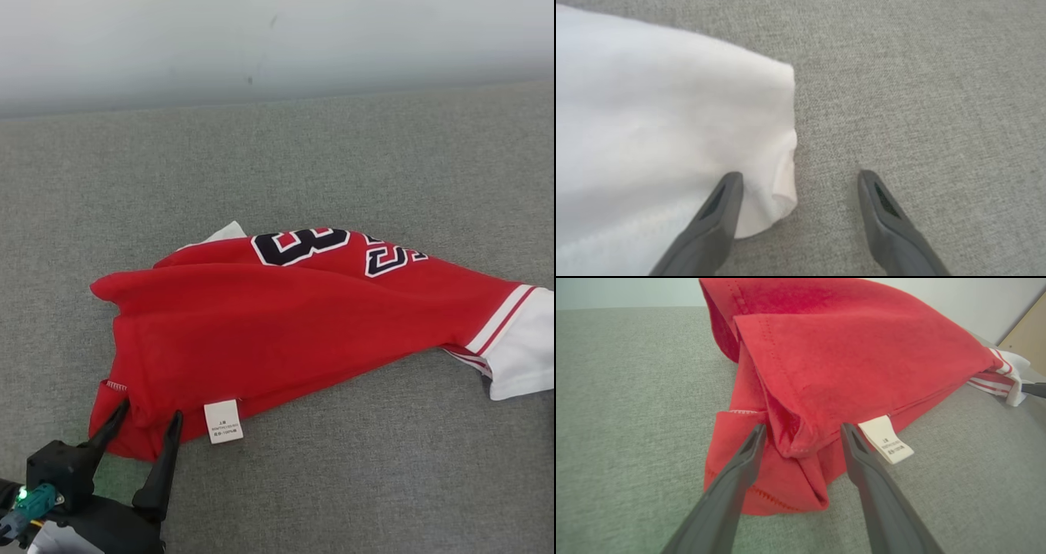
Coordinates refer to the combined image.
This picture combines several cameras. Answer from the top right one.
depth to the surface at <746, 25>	0.132 meters.
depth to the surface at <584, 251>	0.085 meters.
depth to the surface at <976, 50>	0.147 meters.
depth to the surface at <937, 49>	0.143 meters.
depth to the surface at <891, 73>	0.131 meters.
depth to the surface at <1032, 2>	0.179 meters.
